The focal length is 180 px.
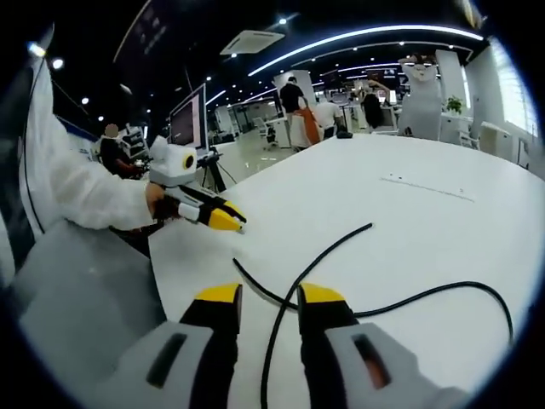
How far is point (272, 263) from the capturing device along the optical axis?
281 millimetres

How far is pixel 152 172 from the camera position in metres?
0.24

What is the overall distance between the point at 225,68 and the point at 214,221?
5172mm

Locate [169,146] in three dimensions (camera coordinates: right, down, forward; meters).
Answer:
(-0.163, -0.092, 0.237)

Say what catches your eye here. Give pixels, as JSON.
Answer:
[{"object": "cable", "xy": [324, 253]}]

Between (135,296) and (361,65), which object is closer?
(135,296)

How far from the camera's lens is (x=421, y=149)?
1.801 ft

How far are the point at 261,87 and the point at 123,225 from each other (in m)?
6.11

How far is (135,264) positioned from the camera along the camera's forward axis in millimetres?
305

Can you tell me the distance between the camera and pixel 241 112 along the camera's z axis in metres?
5.12

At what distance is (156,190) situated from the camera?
24.4 cm

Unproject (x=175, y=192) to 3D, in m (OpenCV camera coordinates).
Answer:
(-0.152, -0.020, 0.252)

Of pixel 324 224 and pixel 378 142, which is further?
pixel 378 142

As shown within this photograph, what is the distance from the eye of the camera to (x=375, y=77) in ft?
6.73

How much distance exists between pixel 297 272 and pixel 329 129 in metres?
2.62

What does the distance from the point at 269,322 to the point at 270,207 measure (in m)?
0.29

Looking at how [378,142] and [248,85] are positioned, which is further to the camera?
[248,85]

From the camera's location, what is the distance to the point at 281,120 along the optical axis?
149.58 inches
